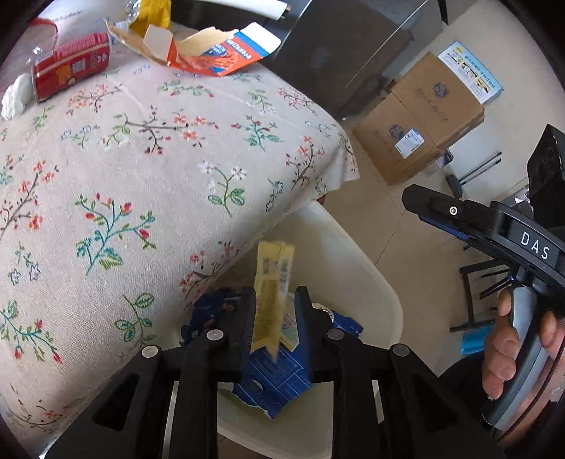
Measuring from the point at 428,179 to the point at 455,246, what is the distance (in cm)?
57.7

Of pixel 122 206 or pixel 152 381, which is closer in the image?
pixel 152 381

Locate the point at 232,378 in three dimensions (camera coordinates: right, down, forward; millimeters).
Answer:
(-15, 48, 62)

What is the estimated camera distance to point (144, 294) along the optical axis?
90 mm

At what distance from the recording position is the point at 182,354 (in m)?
0.070

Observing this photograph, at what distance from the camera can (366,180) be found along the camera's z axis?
0.861 m

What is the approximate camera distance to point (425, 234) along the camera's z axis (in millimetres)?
1009

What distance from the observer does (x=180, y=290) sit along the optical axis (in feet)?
0.336

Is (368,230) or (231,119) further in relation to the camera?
(368,230)

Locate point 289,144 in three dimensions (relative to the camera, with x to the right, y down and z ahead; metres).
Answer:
(0.011, -0.081, 0.175)

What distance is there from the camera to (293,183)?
0.534ft

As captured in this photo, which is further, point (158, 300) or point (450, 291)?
point (450, 291)

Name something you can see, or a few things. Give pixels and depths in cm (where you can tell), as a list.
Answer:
- red can (70, 69)
- white bin (371, 282)
- torn orange carton (212, 57): 17.4 cm
- pale yellow wrapper (274, 293)
- overhanging floral tablecloth (141, 159): 11.3 cm

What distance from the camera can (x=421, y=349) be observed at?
728 millimetres

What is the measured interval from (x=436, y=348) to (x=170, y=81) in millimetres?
1343

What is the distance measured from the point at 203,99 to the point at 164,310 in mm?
172

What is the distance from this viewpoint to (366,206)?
78.6cm

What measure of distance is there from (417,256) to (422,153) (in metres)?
0.492
